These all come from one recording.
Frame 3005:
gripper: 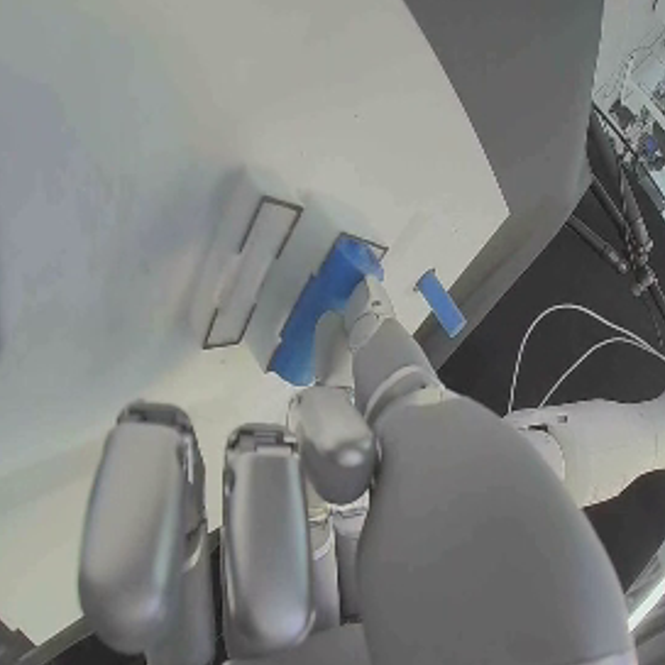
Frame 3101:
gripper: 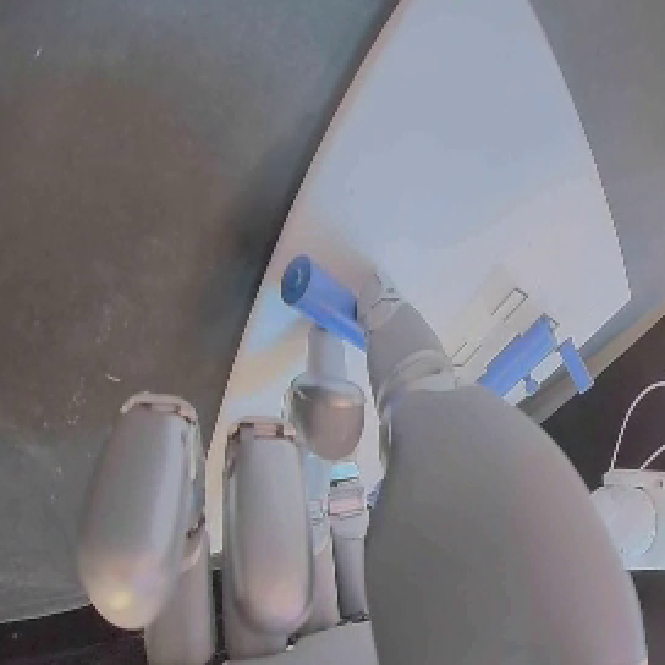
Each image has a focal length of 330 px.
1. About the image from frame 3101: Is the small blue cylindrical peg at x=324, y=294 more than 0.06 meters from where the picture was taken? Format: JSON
{"result": true}
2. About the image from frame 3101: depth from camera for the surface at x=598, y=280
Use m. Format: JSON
{"result_m": 0.217}
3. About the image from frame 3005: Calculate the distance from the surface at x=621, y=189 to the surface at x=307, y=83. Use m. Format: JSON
{"result_m": 0.645}
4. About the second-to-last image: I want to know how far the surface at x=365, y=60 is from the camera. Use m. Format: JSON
{"result_m": 0.102}
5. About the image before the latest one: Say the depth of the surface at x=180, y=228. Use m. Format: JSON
{"result_m": 0.101}
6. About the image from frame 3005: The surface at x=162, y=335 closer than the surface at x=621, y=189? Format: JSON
{"result": true}
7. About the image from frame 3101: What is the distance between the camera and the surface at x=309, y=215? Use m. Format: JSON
{"result_m": 0.105}
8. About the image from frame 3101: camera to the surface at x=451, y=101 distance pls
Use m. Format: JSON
{"result_m": 0.091}
